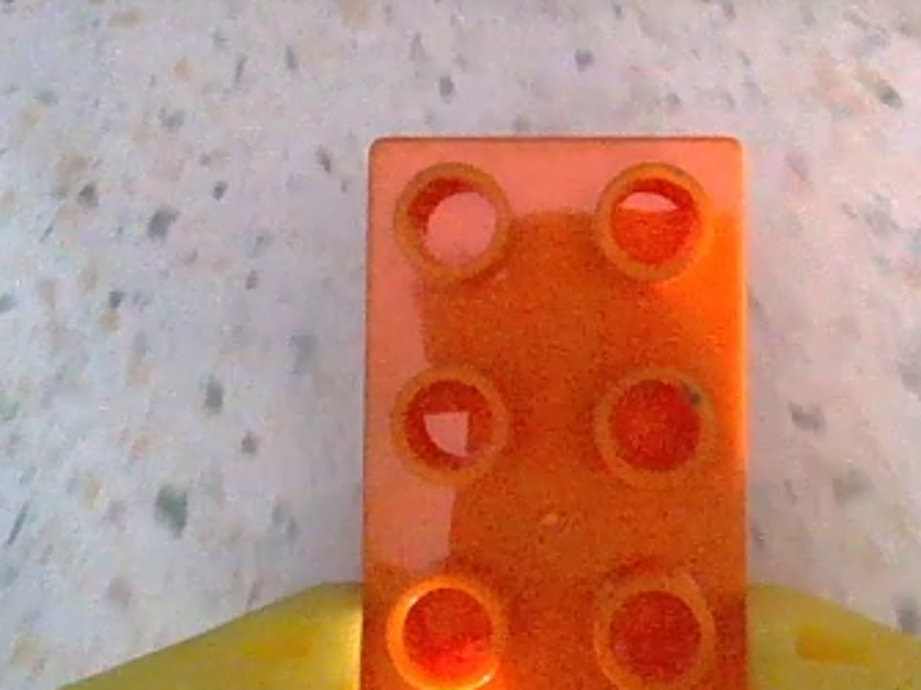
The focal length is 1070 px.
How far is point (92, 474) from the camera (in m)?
0.107
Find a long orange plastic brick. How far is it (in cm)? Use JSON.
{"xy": [553, 485], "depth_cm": 8.8}
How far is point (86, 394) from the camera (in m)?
0.108
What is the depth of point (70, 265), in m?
0.109
